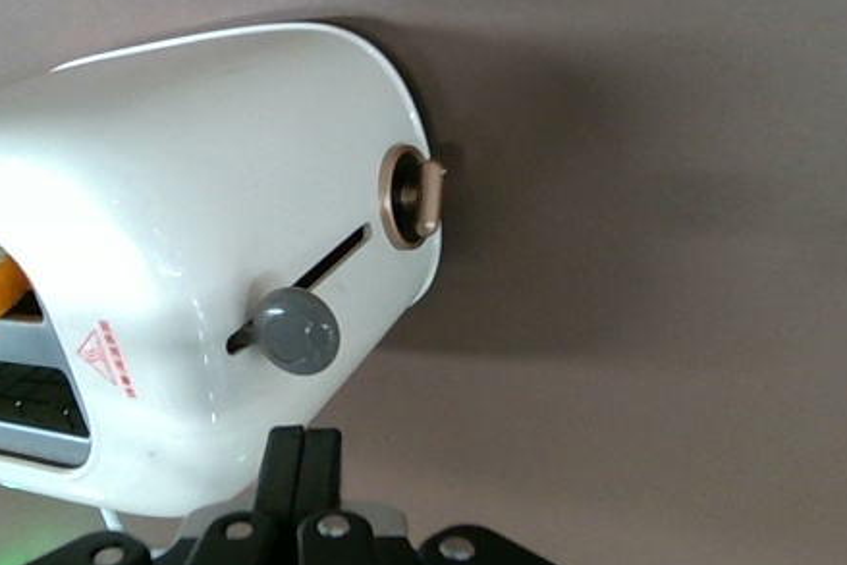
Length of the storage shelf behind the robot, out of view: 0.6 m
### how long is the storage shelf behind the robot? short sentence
The storage shelf is 0.6 m long.

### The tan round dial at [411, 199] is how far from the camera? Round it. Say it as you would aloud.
Twenty-eight centimetres.

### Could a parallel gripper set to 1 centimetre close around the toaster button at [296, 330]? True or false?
False.

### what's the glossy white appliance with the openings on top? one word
Toaster

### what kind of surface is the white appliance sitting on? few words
Plain brownish-grey surface

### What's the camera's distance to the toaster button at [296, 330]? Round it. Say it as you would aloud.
Nineteen centimetres.

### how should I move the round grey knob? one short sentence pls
Slide it along its slot with steady pressure instead of pulling it outward.

